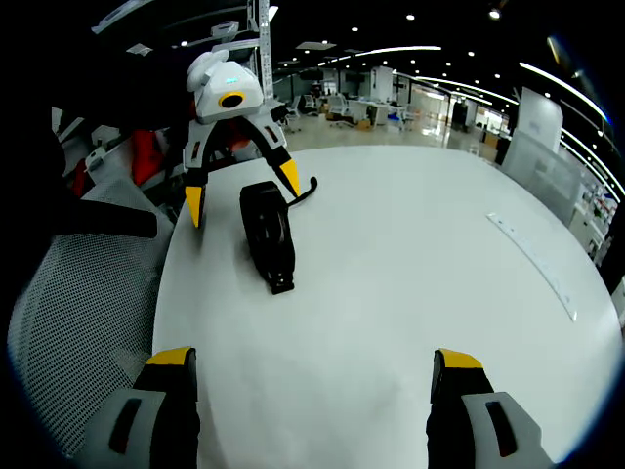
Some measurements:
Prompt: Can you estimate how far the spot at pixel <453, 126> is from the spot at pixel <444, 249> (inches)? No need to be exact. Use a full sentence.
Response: The Euclidean distance from the spot at pixel <444, 249> to the spot at pixel <453, 126> measures 232 in.

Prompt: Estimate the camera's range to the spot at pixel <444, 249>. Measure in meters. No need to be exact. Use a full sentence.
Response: The estimated depth of the spot at pixel <444, 249> from the camera is 0.24 m.

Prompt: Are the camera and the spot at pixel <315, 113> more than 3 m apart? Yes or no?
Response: yes

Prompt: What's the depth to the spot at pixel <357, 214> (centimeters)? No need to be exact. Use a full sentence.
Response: From where the picture was taken, the spot at pixel <357, 214> is about 30 cm away.

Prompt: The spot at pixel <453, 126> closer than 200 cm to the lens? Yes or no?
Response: no

